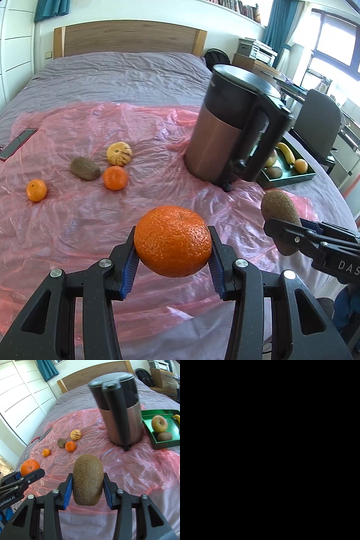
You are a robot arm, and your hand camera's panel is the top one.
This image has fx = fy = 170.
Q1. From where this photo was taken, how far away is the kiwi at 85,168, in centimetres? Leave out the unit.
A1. 29.6

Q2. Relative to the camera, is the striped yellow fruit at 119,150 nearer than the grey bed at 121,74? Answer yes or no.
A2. Yes

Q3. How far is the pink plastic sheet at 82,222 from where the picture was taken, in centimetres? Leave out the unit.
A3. 23.4

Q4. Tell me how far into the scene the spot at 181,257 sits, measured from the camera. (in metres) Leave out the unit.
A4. 0.079

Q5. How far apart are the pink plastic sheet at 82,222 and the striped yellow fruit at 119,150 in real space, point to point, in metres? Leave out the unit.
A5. 0.168

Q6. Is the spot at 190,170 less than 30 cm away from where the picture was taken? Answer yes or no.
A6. No

